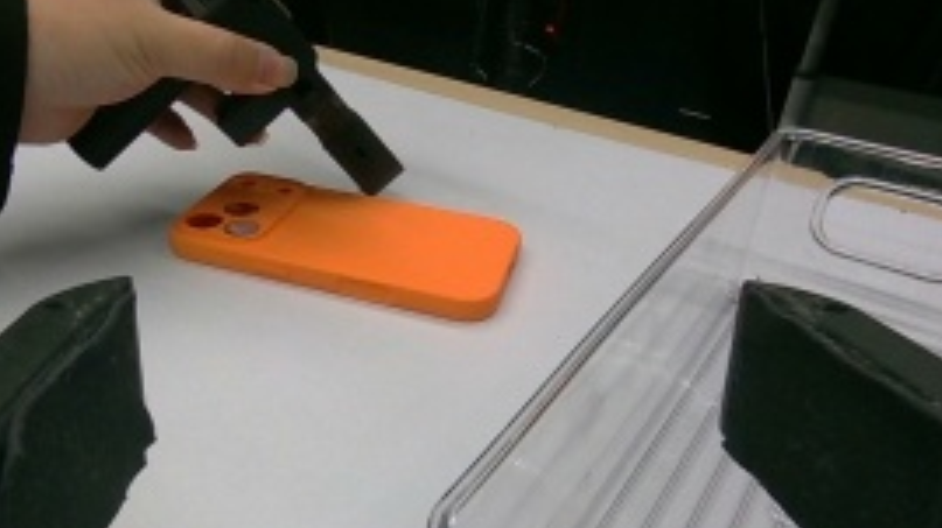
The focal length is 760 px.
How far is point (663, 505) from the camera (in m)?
0.223
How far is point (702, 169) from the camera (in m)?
0.445
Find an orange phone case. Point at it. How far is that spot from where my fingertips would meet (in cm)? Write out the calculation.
Where the fingertips would meet: at (429, 316), depth ≈ 11.2 cm
Orange phone case: at (400, 253), depth ≈ 32.8 cm
Forward = object depth − fingertip depth = 32.8 − 11.2 = 21.6 cm
Right of the fingertips ≈ 0.5 cm
Down from the fingertips ≈ -1.4 cm
Straight-line distance = √(forward² + right² + down²) = √(21.6² + 0.5² + (-1.4)²) = 21.7 cm
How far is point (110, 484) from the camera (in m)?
0.085
